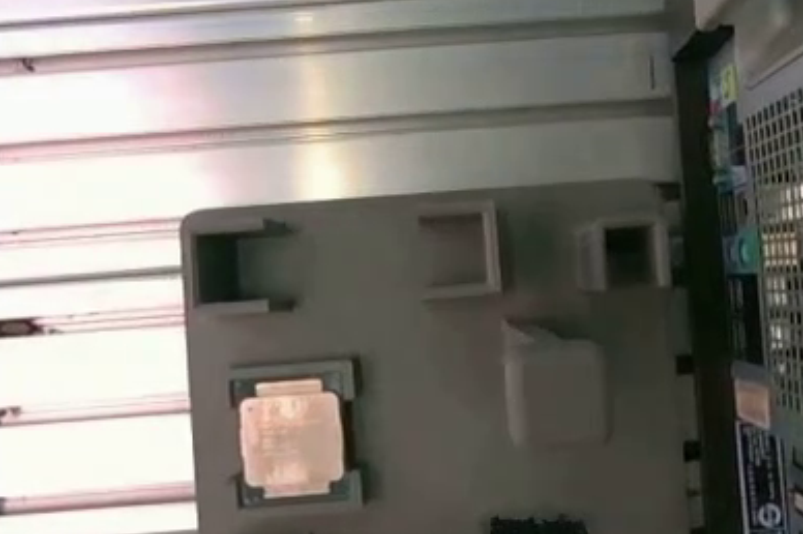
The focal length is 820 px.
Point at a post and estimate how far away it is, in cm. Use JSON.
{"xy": [555, 379], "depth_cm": 22.7}
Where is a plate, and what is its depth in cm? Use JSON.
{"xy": [417, 396], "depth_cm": 36.3}
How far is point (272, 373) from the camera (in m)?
0.350
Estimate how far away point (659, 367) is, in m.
0.368
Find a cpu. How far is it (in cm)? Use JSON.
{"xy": [288, 433], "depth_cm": 34.7}
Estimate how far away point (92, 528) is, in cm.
36.4
